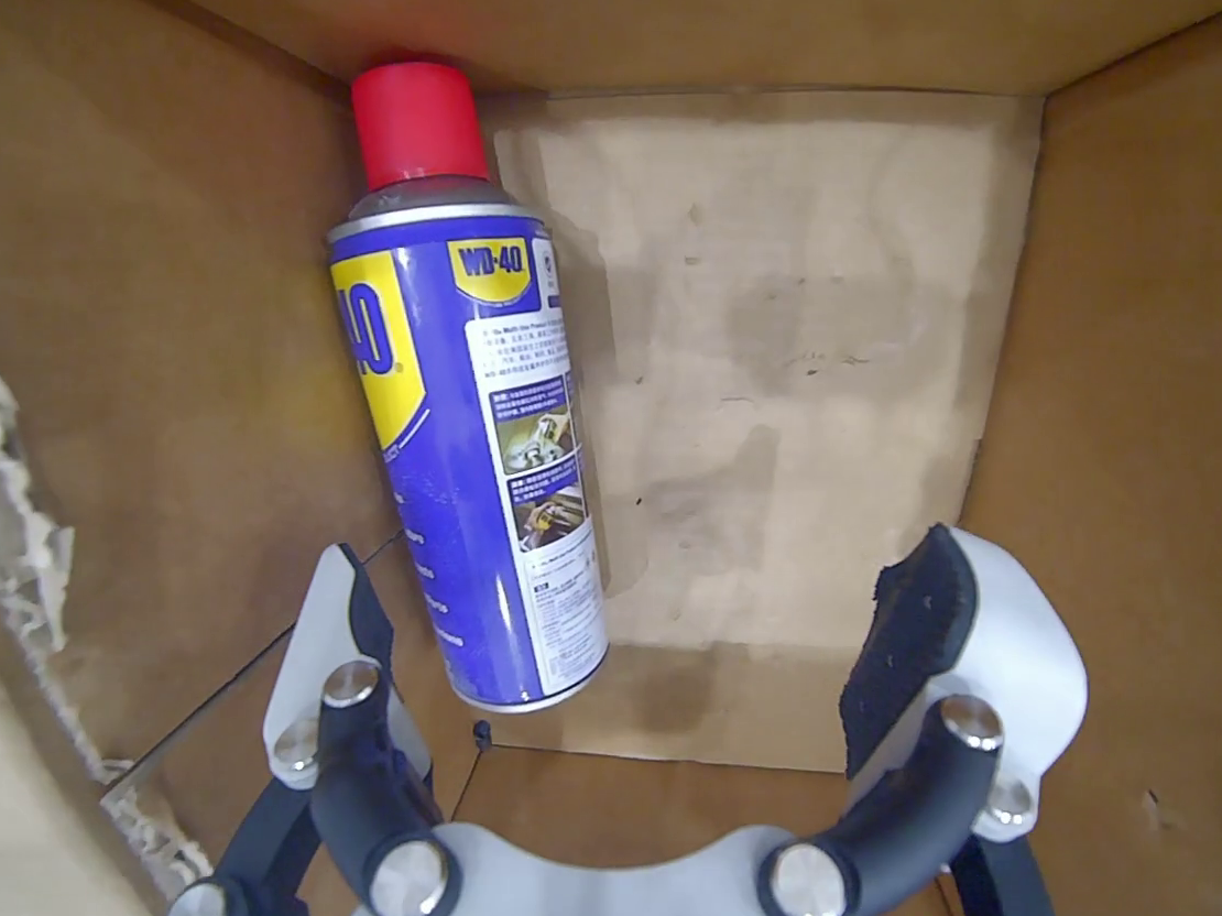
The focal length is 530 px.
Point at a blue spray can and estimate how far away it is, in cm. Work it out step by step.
Location: (472, 433)
Endpoints: (391, 64), (556, 702)
Span in pixels = √((556 - 391)² + (702 - 64)²) = 659 px
Real span ≈ 18.9 cm
Distance from the camera = focal length · real span / span in pixels = 530 · 18.9 / 659 = 15.2 cm
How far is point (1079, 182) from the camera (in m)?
0.14
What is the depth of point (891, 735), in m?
0.08
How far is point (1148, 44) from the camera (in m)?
0.10
